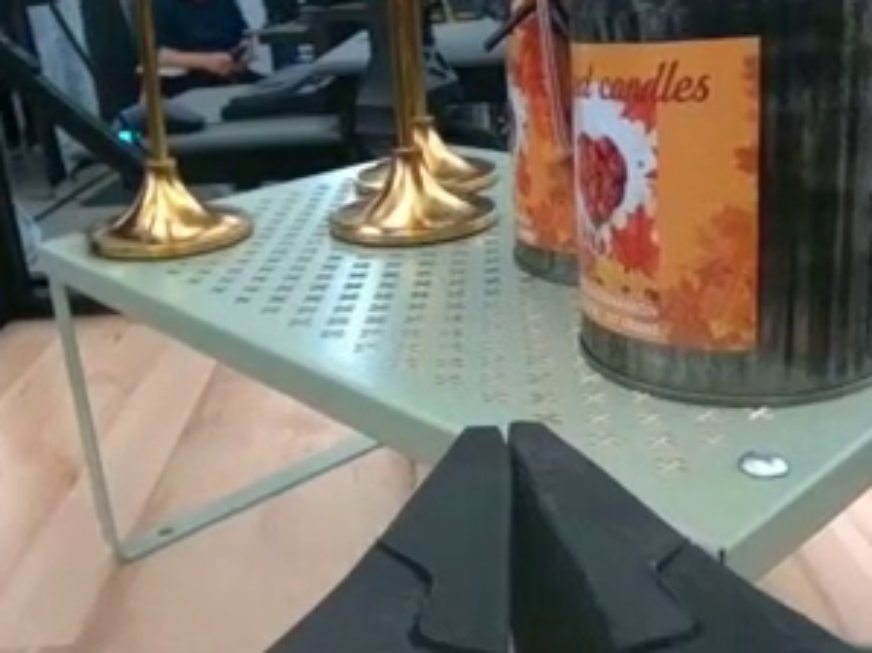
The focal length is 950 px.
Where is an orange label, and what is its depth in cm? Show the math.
Position in the image: (666, 94)
Edge pixels: (666, 45), (666, 342)
Size in pixels = 342 - 45 = 297 px
Physical size ≈ 5.7 cm
Distance = focal length * physical size / size in pixels = 950 * 5.7 / 297 = 18.2 cm
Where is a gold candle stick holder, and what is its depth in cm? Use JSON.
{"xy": [167, 225], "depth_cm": 36.3}
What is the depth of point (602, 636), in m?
0.067
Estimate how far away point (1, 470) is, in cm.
53.5
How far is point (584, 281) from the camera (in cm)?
20.5
